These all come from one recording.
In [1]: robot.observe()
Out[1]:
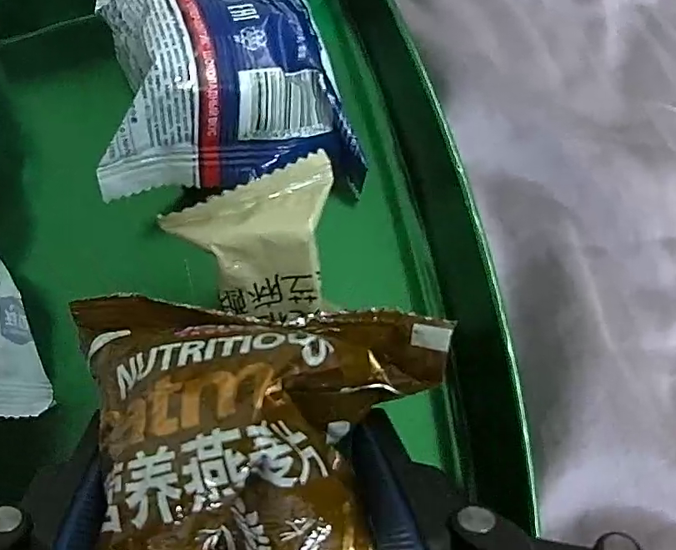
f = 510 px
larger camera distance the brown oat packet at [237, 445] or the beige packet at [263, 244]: beige packet
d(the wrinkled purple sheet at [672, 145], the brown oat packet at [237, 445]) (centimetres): 18.3
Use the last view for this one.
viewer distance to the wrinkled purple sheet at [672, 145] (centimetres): 16.0
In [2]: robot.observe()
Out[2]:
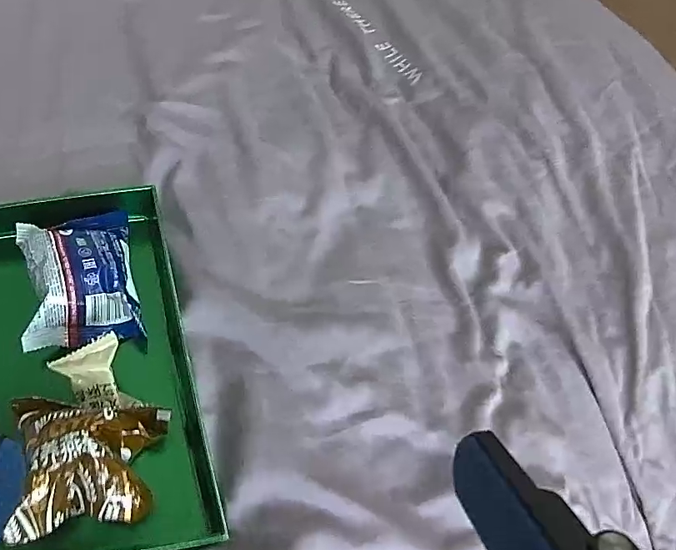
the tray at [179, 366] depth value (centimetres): 27.2
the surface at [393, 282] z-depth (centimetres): 35.1
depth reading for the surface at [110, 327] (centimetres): 26.6
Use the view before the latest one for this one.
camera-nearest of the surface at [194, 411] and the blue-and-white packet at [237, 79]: surface at [194, 411]
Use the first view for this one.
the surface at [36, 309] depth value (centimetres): 12.6
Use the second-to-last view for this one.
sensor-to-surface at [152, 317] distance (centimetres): 11.0
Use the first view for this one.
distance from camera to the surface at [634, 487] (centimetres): 11.7
